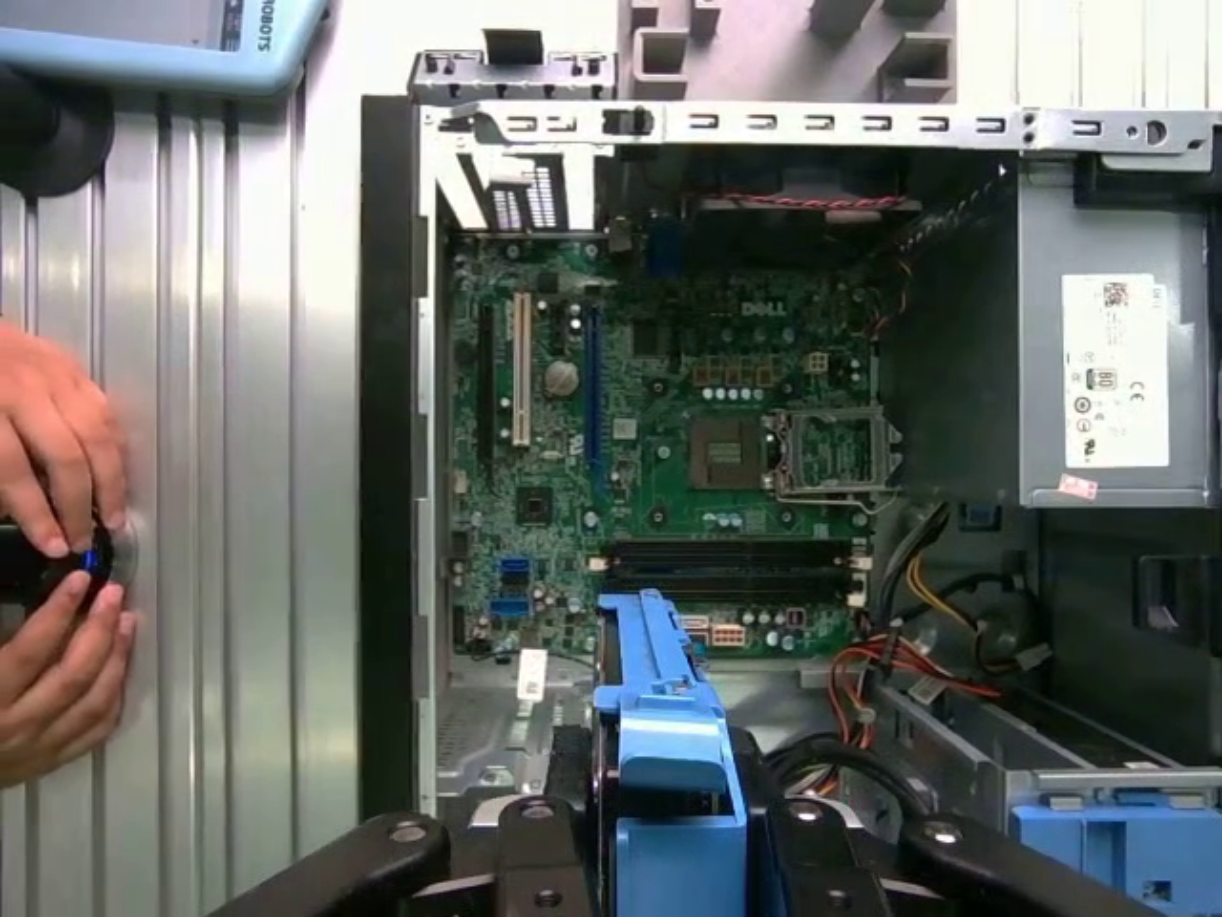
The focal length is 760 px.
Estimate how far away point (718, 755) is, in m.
0.119
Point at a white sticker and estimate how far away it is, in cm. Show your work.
Location: (1117, 415)
Endpoints: (1114, 275), (1117, 466)
Size in pixels = √((1117 - 1114)² + (466 - 275)²) = 191 px
True size ≈ 7.7 cm
Distance from the camera = focal length × true size / size in pixels = 760 × 7.7 / 191 = 30.6 cm
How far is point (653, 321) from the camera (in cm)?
43.6
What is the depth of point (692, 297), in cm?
43.9
